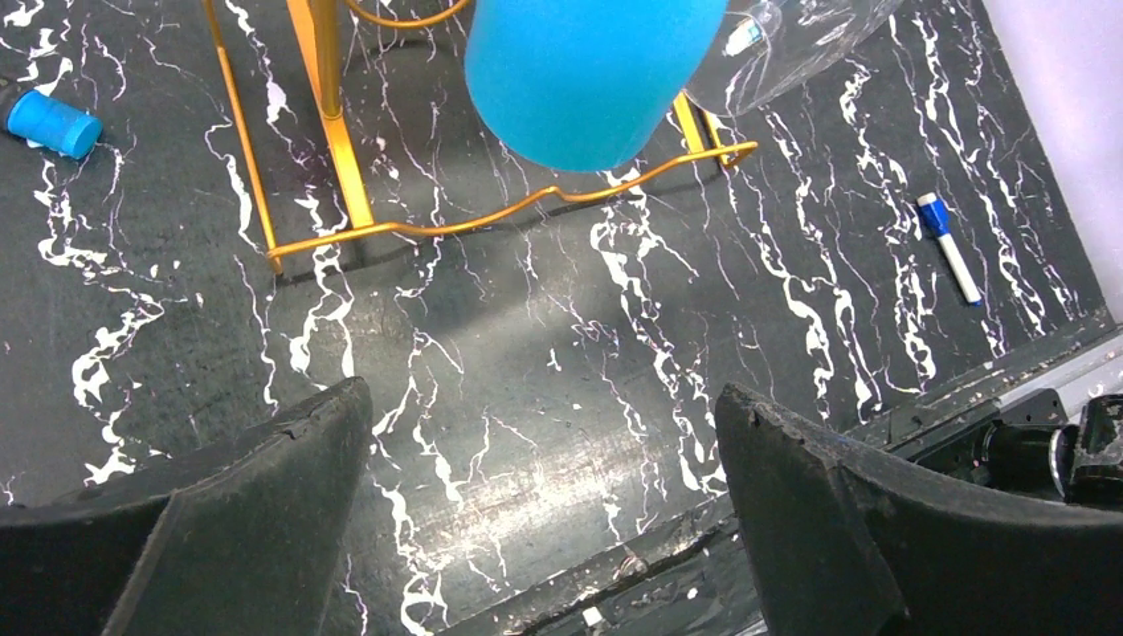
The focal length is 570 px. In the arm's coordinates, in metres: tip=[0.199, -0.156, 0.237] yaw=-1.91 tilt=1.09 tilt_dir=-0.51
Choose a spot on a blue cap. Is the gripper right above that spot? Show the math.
Blue cap: at (48, 122)
Spot straight below the gripper: (432, 415)
Gap right in the image ≈ -0.215 m
Gap up in the image ≈ 0.153 m
Image right, in the arm's axes = (cos(yaw), sin(yaw)) = (cos(-1.91), sin(-1.91)) = (-0.333, -0.943)
Image up, in the arm's axes = (-sin(yaw), cos(yaw)) = (0.943, -0.333)
Move = gap right × image right + gap up × image up = -0.215 × (-0.333, -0.943) + 0.153 × (0.943, -0.333) = (0.216, 0.152) m
Goal = tip + move = (0.199, -0.156) + (0.216, 0.152) = (0.415, -0.004) m
Length of the move = √(0.216² + 0.152²) = 0.264 m
Lined up (within 0.02 m)? 0.264 ≥ 0.02, so no
